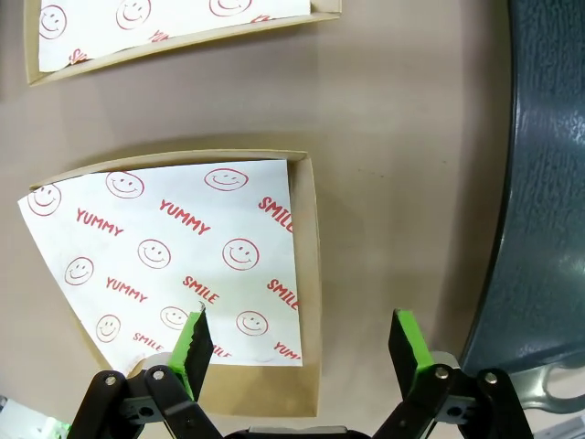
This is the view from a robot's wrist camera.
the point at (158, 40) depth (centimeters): 12
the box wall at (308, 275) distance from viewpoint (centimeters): 16
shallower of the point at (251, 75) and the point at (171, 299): point at (251, 75)
